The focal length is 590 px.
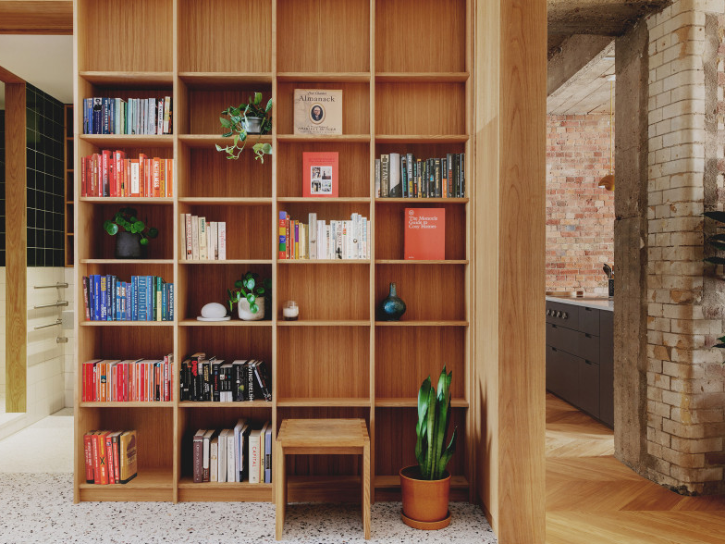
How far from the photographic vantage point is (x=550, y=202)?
267 inches

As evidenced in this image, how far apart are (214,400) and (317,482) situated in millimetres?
735

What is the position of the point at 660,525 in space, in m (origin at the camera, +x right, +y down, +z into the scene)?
(1.49, 1.27, 3.01)

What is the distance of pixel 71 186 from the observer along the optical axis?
5.37 m

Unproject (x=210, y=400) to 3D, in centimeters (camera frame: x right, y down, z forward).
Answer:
(-84, 71, 321)

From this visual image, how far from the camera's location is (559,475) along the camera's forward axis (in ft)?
12.2

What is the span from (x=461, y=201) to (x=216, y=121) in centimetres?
150

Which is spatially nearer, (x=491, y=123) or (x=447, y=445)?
(x=491, y=123)

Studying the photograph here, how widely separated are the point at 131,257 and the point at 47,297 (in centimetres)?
223

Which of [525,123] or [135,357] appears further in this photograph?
[135,357]

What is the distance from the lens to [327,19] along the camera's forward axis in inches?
133

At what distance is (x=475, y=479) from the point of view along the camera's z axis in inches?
129

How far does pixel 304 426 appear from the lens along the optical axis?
3.04 m

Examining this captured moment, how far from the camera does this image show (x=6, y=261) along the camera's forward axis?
15.2 ft

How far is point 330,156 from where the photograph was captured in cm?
332

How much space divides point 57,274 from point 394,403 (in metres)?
3.54

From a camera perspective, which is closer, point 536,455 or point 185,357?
point 536,455

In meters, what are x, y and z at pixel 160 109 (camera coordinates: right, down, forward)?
(-1.11, -0.89, 3.18)

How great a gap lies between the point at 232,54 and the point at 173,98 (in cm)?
46

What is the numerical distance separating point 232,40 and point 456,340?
7.15ft

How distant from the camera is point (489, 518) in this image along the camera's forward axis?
9.80 feet
